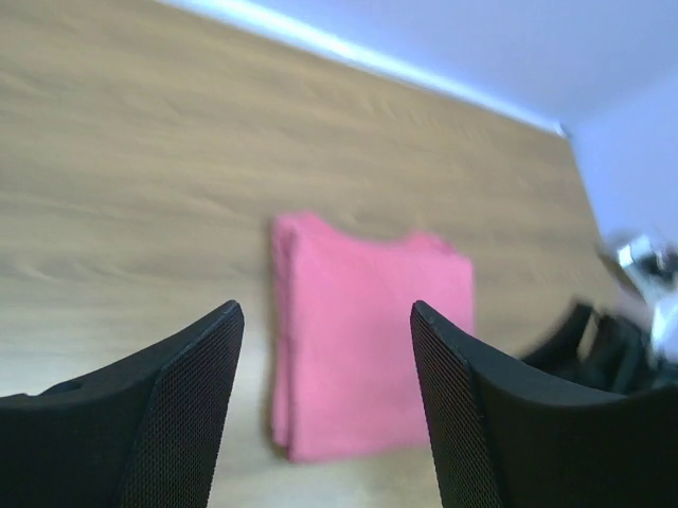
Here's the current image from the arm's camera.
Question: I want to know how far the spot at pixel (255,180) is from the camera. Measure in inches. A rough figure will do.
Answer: approximately 17 inches

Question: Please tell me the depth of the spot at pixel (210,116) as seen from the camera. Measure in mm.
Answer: approximately 429 millimeters

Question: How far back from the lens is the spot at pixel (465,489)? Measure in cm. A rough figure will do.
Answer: approximately 9 centimeters

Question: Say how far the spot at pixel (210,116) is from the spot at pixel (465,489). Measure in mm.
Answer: approximately 427 millimeters

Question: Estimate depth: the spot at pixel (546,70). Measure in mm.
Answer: approximately 678 millimeters

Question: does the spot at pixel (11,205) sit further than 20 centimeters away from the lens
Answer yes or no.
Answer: yes

